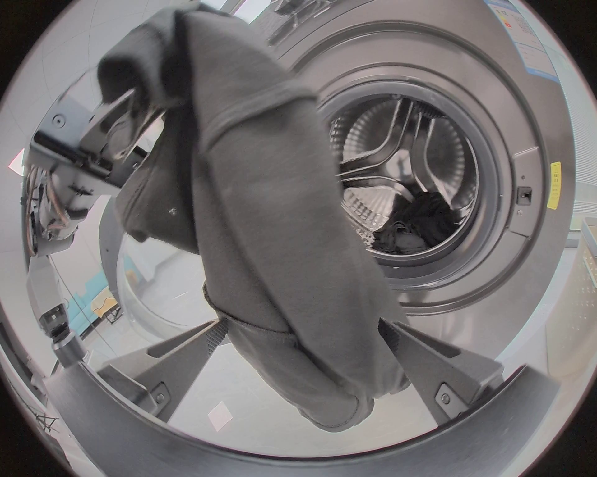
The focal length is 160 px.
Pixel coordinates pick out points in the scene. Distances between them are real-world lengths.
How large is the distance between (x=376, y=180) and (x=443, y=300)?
36.9cm

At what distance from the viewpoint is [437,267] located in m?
0.210

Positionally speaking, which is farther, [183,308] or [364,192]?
[364,192]

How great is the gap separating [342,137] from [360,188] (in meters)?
0.178

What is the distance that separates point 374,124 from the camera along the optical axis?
0.372 meters

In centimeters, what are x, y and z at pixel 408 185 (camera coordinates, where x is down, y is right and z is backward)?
(-14.6, 30.3, -38.9)

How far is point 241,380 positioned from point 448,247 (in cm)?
72.6

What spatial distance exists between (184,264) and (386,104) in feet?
2.044

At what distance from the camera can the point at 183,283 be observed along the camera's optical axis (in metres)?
0.290

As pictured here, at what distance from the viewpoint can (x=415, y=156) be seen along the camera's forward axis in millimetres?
332

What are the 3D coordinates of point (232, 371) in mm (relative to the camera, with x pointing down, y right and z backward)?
(524, -263, -492)

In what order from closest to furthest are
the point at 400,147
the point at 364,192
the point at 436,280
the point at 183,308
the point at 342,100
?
the point at 342,100
the point at 436,280
the point at 183,308
the point at 400,147
the point at 364,192

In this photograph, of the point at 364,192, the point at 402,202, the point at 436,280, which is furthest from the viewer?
the point at 364,192

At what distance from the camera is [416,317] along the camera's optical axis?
0.255m

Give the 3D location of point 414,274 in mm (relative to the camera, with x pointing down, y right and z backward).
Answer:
(64, 201, -246)

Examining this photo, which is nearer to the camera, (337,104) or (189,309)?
(337,104)

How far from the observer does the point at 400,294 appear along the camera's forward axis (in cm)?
26.6

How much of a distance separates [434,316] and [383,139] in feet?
1.443

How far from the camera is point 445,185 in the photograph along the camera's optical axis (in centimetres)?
32.8

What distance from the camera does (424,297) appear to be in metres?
0.236

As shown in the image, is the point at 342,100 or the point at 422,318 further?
the point at 422,318

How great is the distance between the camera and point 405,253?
12.46 inches

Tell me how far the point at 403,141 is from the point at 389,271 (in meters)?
0.332
